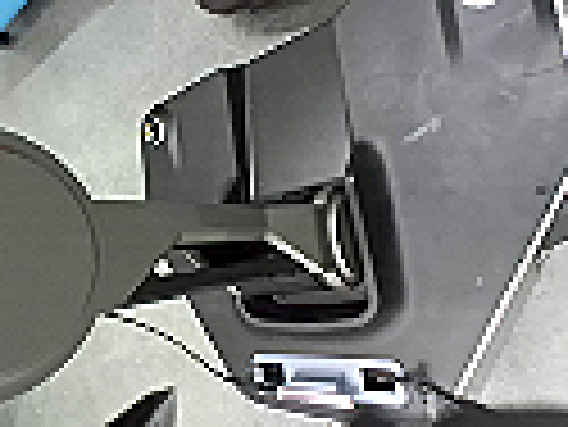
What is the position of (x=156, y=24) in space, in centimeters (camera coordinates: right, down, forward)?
(-33.7, -50.0, 105.8)

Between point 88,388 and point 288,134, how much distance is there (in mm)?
1319

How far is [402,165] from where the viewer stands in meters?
0.493

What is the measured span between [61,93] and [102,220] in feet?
4.074

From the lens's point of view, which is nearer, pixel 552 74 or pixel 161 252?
pixel 161 252

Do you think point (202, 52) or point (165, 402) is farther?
point (202, 52)

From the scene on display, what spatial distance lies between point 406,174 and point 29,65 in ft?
4.816

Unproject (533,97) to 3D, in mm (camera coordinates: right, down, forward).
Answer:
(247, -116, 430)

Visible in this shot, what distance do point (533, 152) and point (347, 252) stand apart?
209mm

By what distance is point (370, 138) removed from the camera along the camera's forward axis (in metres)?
0.512

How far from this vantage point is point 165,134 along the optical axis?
0.727 meters

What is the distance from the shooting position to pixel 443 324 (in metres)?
0.469

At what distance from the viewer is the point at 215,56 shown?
0.975 m

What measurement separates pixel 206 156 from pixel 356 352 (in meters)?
0.382

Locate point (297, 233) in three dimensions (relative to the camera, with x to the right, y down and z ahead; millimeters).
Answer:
(14, 22, 450)

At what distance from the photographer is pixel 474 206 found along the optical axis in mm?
456

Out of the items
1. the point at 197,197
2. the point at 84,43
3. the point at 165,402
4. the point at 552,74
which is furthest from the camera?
the point at 84,43

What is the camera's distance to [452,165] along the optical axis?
18.43 inches

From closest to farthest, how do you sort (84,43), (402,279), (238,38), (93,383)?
1. (402,279)
2. (238,38)
3. (84,43)
4. (93,383)

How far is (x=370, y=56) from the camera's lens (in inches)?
20.40

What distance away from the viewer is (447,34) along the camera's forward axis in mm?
472

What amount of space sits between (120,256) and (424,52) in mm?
400
